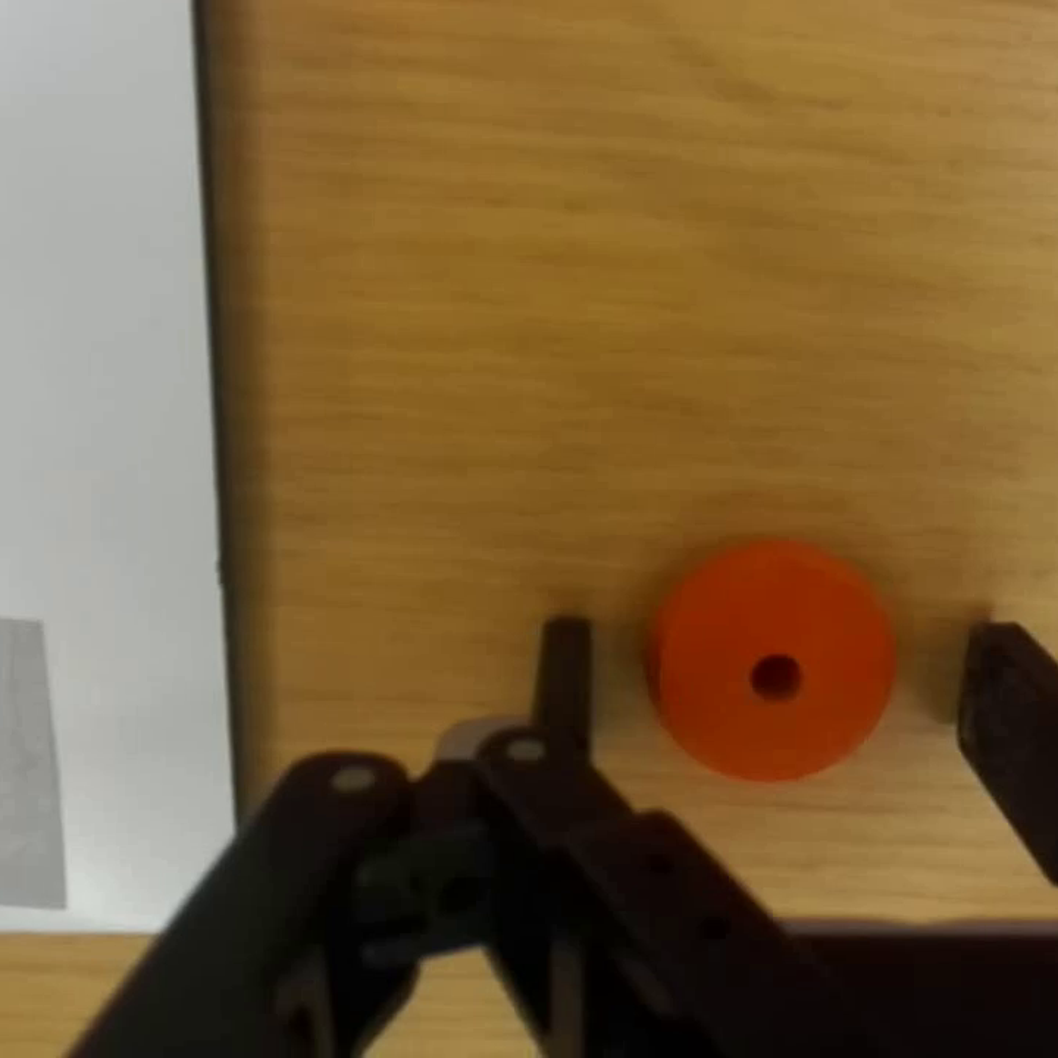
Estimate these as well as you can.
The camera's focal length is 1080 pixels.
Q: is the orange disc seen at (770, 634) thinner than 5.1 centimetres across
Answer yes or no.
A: yes
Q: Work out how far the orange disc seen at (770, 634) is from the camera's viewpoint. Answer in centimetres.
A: About 15.4 centimetres.
